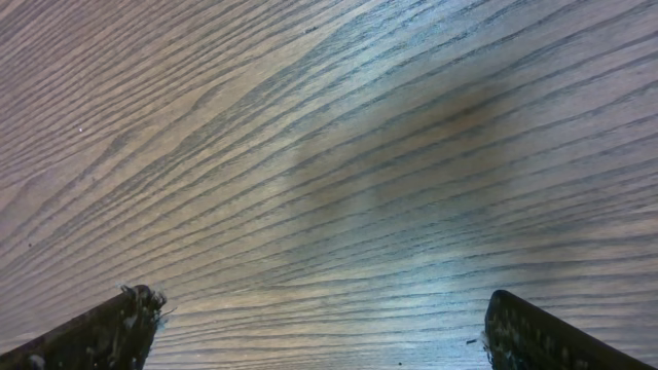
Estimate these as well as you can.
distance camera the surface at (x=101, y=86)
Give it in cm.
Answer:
Approx. 20.1 cm
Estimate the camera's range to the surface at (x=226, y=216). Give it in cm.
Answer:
Approx. 20.2 cm
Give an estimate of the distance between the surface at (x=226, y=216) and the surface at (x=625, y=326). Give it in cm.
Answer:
Approx. 21.1 cm
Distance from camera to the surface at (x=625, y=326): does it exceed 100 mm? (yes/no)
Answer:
Yes
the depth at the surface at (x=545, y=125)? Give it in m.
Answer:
Approx. 0.141 m
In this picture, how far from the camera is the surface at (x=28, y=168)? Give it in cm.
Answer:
Approx. 24.0 cm
